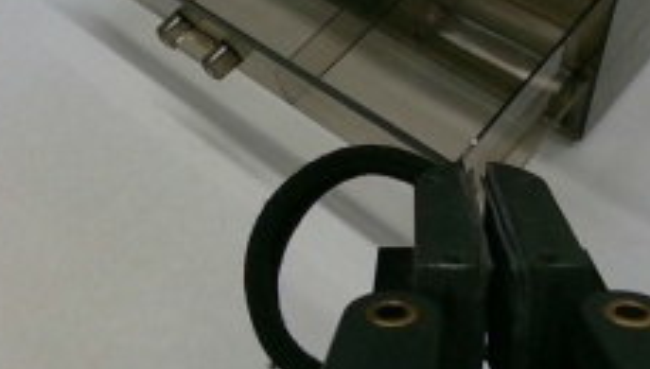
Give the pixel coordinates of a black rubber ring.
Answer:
(310, 245)

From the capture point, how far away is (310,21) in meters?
0.284

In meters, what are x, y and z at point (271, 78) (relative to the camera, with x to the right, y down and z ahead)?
(-0.017, -0.035, 0.207)

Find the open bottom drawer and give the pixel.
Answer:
(305, 15)

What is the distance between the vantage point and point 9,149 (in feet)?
0.916

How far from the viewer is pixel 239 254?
22.9cm

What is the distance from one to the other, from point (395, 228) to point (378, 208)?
0.035 ft

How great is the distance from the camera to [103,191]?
0.257 meters

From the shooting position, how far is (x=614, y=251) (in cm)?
19.8

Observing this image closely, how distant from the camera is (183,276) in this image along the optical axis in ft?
0.750

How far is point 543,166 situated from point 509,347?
0.515 ft

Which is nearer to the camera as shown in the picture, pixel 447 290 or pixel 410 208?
pixel 447 290

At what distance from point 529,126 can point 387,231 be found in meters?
0.065

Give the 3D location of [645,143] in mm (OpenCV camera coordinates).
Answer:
(121, -16, 217)

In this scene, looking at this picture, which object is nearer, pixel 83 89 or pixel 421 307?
pixel 421 307

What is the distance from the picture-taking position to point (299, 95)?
19.9 cm

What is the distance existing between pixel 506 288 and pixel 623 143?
0.167 meters

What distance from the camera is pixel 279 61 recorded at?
0.622 ft

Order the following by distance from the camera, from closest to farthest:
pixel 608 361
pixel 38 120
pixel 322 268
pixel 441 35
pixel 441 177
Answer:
pixel 608 361
pixel 441 177
pixel 322 268
pixel 441 35
pixel 38 120
